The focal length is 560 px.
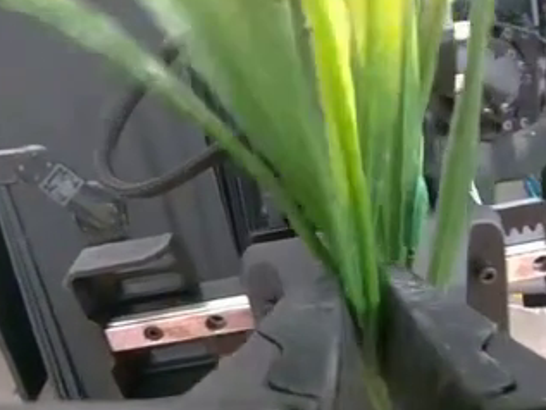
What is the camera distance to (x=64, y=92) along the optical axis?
222.5cm

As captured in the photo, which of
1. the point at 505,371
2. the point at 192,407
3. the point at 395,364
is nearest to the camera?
the point at 192,407

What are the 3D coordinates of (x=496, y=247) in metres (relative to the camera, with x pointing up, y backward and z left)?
(-0.011, -0.146, -0.060)

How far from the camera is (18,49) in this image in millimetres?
2115

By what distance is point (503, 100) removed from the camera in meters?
0.254

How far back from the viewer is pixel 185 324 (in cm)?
17.5

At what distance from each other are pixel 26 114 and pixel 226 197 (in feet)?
3.276

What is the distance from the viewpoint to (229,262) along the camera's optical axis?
278.3cm

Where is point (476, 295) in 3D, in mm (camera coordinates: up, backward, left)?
(-24, -147, -55)

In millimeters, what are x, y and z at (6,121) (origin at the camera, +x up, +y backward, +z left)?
(312, -2124, 986)

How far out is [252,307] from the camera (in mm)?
157

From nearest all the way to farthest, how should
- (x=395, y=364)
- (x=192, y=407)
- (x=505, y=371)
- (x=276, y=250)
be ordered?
(x=192, y=407), (x=505, y=371), (x=395, y=364), (x=276, y=250)

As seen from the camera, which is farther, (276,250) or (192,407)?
(276,250)

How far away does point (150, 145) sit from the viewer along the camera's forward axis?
2446 mm

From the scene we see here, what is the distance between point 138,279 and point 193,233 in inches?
97.59

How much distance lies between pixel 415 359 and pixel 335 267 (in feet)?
0.094

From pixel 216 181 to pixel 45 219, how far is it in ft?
2.546

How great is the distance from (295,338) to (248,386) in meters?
0.013

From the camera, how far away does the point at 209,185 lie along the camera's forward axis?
2667mm

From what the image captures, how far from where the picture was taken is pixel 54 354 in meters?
2.369

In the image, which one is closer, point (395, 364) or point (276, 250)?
point (395, 364)
